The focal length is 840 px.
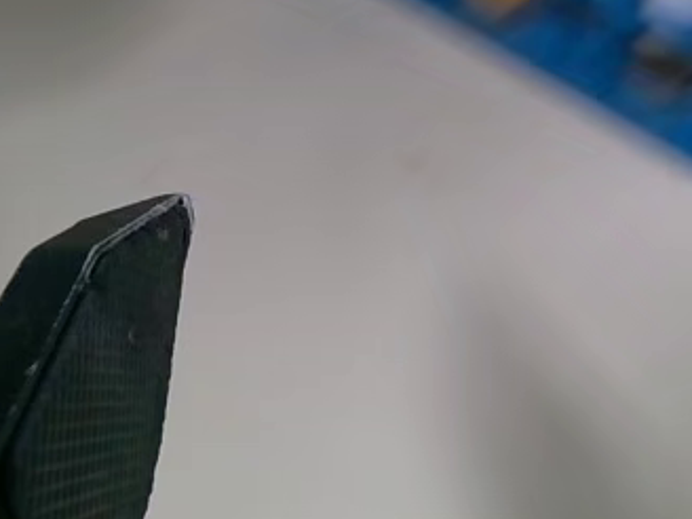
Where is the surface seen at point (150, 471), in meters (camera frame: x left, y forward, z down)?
(0.020, 0.087, 0.021)

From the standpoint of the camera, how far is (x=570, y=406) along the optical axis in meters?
0.201

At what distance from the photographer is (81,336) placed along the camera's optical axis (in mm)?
70

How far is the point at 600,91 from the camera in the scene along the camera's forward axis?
26.9cm

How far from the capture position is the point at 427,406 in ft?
0.687

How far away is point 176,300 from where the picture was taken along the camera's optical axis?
0.319 ft

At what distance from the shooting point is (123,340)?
79mm

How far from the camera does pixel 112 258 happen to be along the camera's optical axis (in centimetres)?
7.7

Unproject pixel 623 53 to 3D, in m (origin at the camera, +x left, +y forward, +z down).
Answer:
(-0.090, 0.261, -0.067)

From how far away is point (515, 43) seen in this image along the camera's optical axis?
286 millimetres

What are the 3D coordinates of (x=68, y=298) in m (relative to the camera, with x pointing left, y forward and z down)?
(0.023, 0.070, 0.003)

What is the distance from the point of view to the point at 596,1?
244mm
